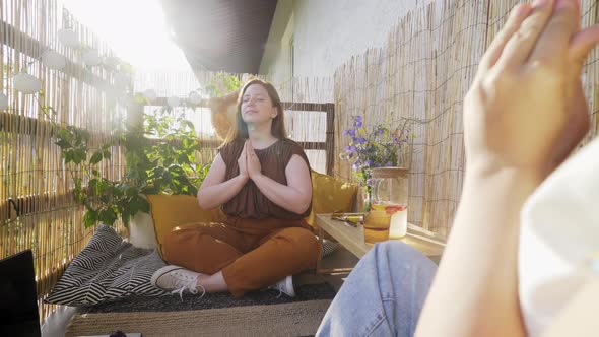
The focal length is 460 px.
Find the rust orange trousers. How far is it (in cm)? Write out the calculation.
Location: (244, 250)
Opposite edges: (162, 250), (319, 252)
Span in the image = sqrt((319 - 162)^2 + (252 - 250)^2) = 157 px
True span ≈ 64.5 cm
Distance from the camera = focal length * true span / span in the image = 460 * 64.5 / 157 = 189.0 cm
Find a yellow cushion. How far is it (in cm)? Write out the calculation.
Location: (178, 213)
Opposite edges: (151, 214), (221, 211)
Span in the image = sqrt((221 - 151)^2 + (214 - 211)^2) = 70 px
True span ≈ 36.1 cm
Distance from the camera = focal length * true span / span in the image = 460 * 36.1 / 70 = 237.2 cm
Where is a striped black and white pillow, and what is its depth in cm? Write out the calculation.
Location: (107, 272)
Opposite edges: (46, 298), (159, 256)
Span in the image = sqrt((159 - 46)^2 + (298 - 256)^2) = 121 px
True span ≈ 52.3 cm
Distance from the camera = focal length * true span / span in the image = 460 * 52.3 / 121 = 198.8 cm
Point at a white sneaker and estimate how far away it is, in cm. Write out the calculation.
Location: (177, 280)
Opposite edges: (152, 276), (203, 287)
Span in the image = sqrt((203 - 152)^2 + (287 - 276)^2) = 52 px
True span ≈ 21.1 cm
Distance from the camera = focal length * true span / span in the image = 460 * 21.1 / 52 = 186.7 cm
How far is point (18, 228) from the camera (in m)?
1.717
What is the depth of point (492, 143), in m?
0.658
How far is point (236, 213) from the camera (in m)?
2.083
